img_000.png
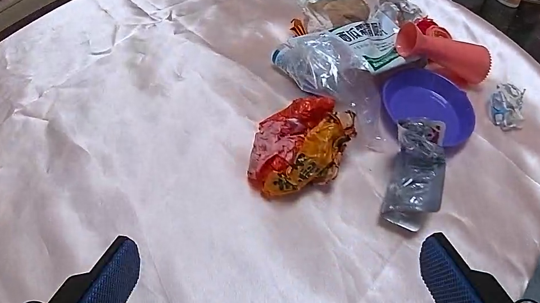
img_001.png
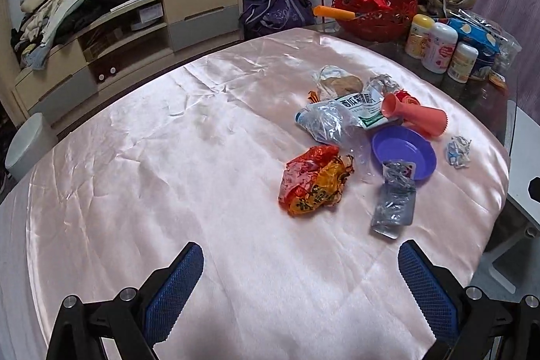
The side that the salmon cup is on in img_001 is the right.
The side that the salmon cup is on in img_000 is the right.
